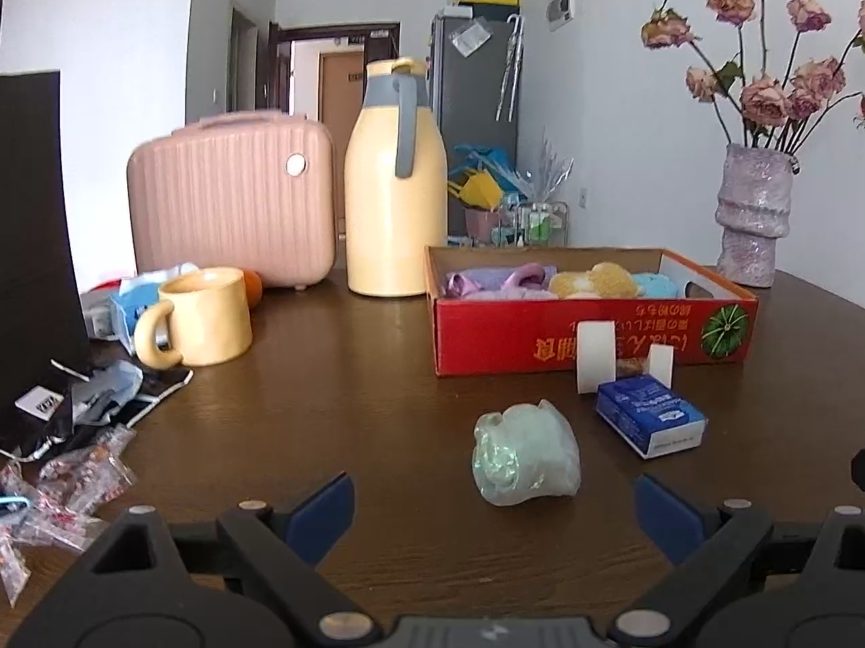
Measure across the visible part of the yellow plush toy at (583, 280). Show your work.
Actual span: about 9.3 cm
Edges: (550, 281), (633, 280)
Span in pixels = sqrt((633 - 550)^2 + (281 - 280)^2) = 83 px
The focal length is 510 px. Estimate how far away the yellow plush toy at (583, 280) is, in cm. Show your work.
Depth = focal length * actual span / span in pixels = 510 * 9.3 / 83 = 57.1 cm
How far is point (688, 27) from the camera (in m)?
0.55
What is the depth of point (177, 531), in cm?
8.1
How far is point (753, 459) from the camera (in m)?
0.34
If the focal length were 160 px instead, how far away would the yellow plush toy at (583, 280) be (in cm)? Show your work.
Depth = focal length * actual span / span in pixels = 160 * 9.3 / 83 = 17.9 cm
